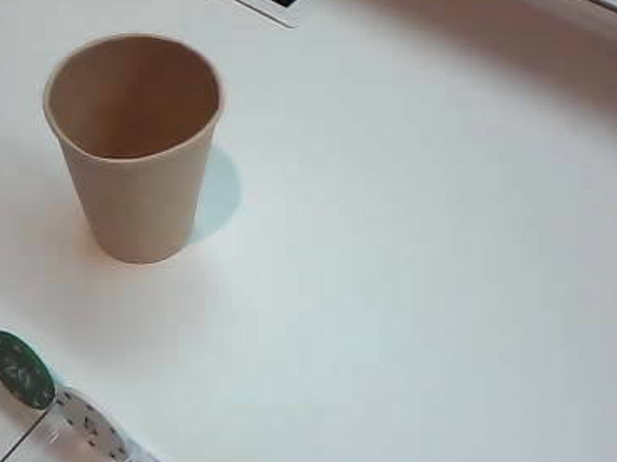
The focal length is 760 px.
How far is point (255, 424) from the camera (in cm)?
32.8
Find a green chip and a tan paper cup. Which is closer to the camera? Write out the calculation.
Green chip: pixel (17, 366), depth: about 31.4 cm
Tan paper cup: pixel (132, 102), depth: about 36.3 cm
Compare the depths: 31.4 < 36.3
Closer to the camera: green chip
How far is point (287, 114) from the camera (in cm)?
43.9
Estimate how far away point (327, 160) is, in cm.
41.8
